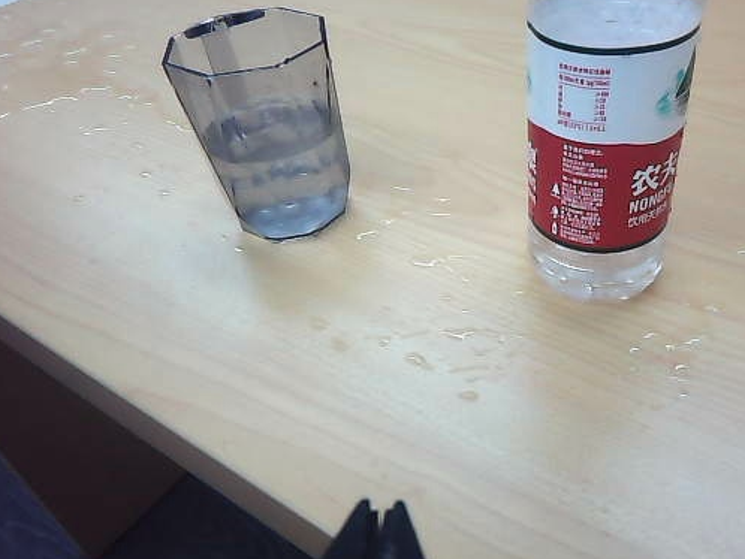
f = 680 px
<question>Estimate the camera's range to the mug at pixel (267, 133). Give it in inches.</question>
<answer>About 13.1in</answer>
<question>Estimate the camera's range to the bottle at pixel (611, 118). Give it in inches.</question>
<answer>About 9.6in</answer>
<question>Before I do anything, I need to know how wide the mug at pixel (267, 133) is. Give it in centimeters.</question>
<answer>About 7.1cm</answer>
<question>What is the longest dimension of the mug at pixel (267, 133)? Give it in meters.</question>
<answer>About 0.123m</answer>
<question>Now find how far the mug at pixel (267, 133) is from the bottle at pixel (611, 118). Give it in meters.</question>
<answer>About 0.171m</answer>
